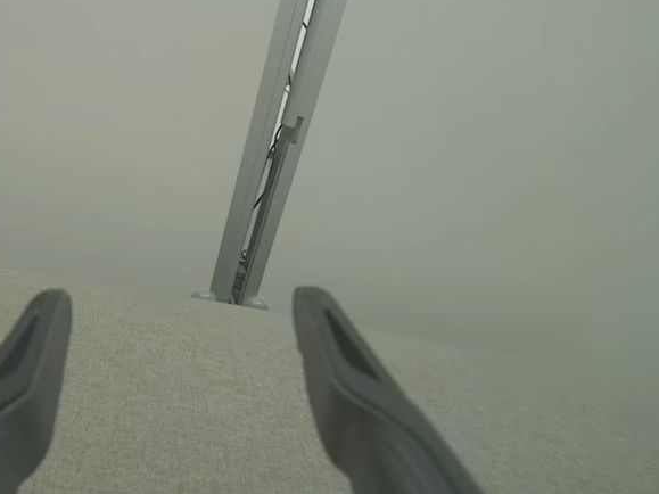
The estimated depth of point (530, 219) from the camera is 33.4 inches.
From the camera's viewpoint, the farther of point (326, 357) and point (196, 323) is point (196, 323).
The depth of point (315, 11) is 26.9 inches.
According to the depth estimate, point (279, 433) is 12.6 inches from the camera.
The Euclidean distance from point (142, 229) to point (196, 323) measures 13.3 inches.
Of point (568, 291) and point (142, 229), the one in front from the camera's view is point (142, 229).
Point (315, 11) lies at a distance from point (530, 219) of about 16.1 inches.
